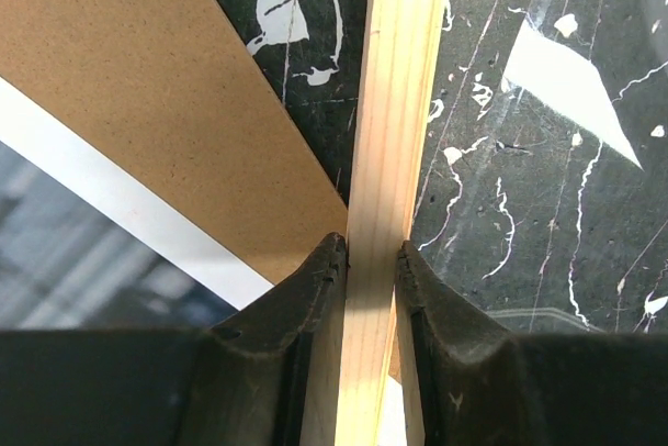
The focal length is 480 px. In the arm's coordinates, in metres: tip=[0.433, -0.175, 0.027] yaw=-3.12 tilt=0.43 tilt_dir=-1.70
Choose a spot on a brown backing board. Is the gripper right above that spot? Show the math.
Brown backing board: pixel (74, 2)
Going straight down, the gripper lands at: (369, 248)
Error right in the picture ≈ -0.074 m
Error up in the picture ≈ 0.072 m
Picture right, in the arm's axes = (cos(yaw), sin(yaw)) = (cos(-3.12), sin(-3.12)) = (-1.000, -0.022)
Picture up, in the arm's axes = (-sin(yaw), cos(yaw)) = (0.022, -1.000)
Move = error right × picture right + error up × picture up = -0.074 × (-1.000, -0.022) + 0.072 × (0.022, -1.000) = (0.076, -0.070) m
New position = tip + move = (0.433, -0.175) + (0.076, -0.070) = (0.509, -0.245) m
Distance to move = √(0.076² + (-0.070)²) = 0.103 m
Lined up (within 0.02 m)? 0.103 ≥ 0.02, so no
